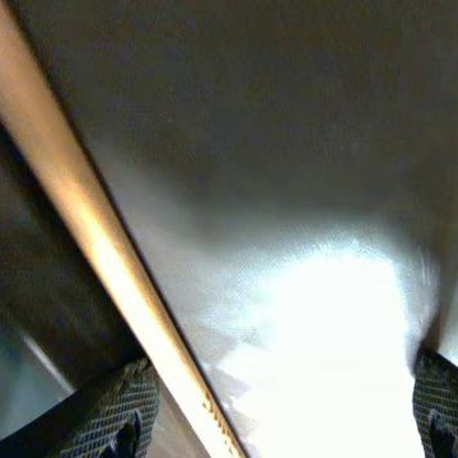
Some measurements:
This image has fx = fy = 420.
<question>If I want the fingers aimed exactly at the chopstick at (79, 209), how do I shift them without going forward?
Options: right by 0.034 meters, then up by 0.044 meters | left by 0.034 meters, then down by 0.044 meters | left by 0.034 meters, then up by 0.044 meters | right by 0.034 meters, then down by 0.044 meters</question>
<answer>left by 0.034 meters, then up by 0.044 meters</answer>
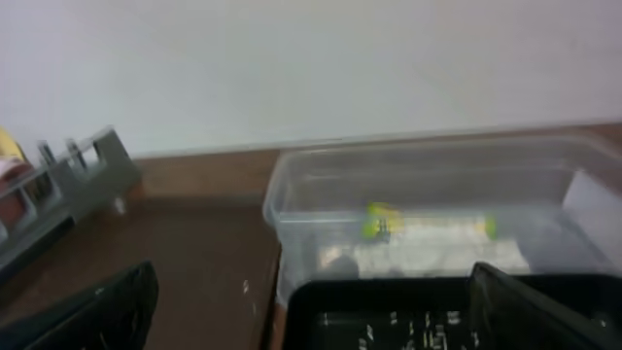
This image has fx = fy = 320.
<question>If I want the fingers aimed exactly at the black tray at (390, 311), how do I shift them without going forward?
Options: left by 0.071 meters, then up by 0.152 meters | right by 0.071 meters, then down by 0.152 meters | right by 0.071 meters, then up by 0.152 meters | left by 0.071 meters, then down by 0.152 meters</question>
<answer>right by 0.071 meters, then down by 0.152 meters</answer>
